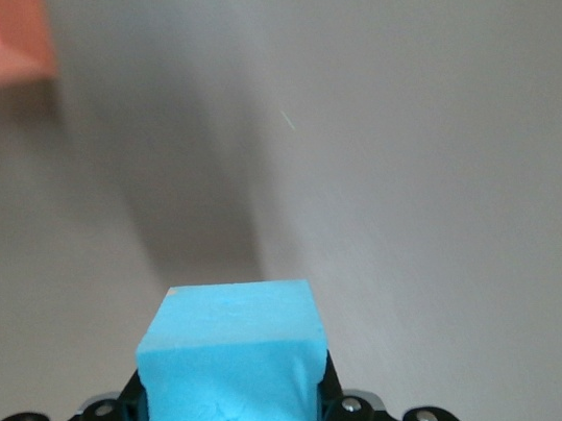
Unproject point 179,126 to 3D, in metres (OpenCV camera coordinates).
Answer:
(-0.067, -0.055, 0.264)

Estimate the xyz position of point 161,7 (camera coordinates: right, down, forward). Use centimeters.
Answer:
(-7.7, -13.0, 25.7)

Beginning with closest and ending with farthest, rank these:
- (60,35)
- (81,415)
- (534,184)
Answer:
(81,415)
(60,35)
(534,184)

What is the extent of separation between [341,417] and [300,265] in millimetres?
168

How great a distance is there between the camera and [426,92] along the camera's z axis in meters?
0.27

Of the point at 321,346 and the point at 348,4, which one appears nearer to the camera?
the point at 321,346

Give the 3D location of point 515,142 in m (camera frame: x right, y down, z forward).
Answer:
(0.156, -0.045, 0.274)

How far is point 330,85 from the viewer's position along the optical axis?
0.872ft

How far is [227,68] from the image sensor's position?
262 millimetres

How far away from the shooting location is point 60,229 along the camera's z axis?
26.6 centimetres

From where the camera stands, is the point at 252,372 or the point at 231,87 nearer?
the point at 252,372

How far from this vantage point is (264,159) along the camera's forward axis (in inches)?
10.54

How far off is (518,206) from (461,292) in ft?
0.23

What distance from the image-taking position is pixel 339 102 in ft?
0.88

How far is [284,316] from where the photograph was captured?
143 mm

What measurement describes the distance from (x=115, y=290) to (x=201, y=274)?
6.1 cm

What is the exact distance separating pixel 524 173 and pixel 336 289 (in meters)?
0.15

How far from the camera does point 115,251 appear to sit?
26.8 centimetres

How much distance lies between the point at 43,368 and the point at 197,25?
256 mm

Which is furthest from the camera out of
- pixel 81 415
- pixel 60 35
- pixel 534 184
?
pixel 534 184

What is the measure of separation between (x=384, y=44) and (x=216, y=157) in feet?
0.43

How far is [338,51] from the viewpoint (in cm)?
26.4

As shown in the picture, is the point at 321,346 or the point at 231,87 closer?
the point at 321,346
